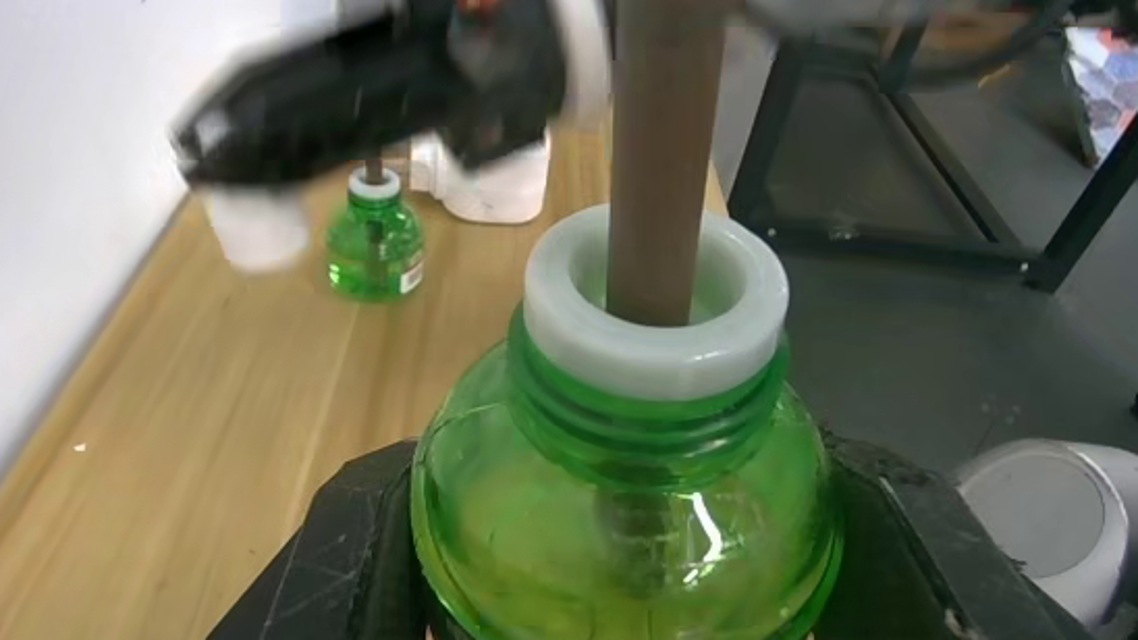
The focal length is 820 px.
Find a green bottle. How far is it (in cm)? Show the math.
Location: (372, 242)
Edge pixels: (329, 233), (422, 233)
Span in the image = 422 − 329 = 93 px
Real span ≈ 4.1 cm
Distance = focal length × real span / span in the image = 820 × 4.1 / 93 = 36.2 cm
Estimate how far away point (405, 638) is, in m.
0.075
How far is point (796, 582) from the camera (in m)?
0.074
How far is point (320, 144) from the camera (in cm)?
18.9
